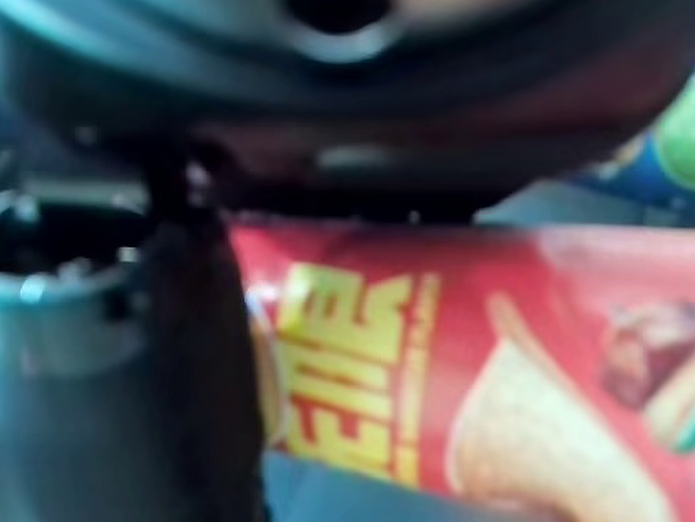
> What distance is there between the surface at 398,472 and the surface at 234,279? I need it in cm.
5.1
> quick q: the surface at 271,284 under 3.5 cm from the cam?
no
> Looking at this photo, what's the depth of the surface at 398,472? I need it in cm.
8.2
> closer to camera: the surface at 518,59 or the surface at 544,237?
surface at 518,59
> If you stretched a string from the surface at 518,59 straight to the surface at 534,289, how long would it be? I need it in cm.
4.1
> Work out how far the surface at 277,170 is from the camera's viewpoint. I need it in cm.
6.7
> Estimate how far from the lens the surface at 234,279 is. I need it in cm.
7.2
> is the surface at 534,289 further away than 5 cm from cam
yes
